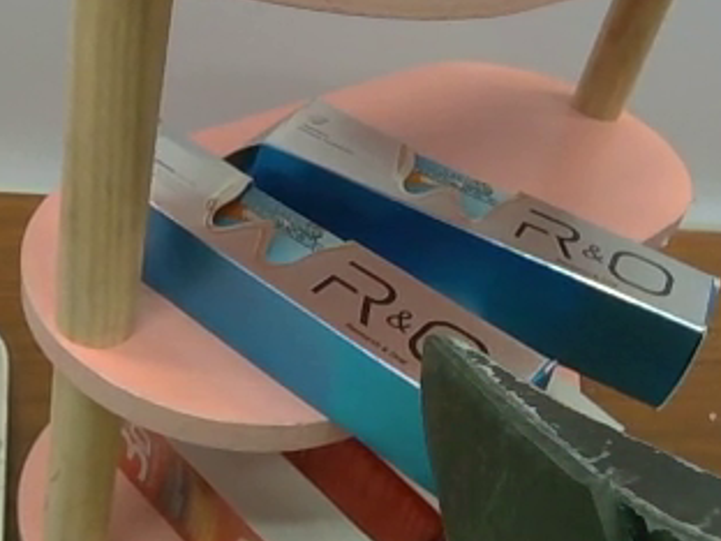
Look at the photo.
the spot at column 280, row 31 depth (from camera)	69.9 centimeters
depth to the spot at column 155, row 79	26.2 centimeters
measured depth of the spot at column 340, row 179	37.5 centimeters
the spot at column 539, row 470 observed depth	10.1 centimeters
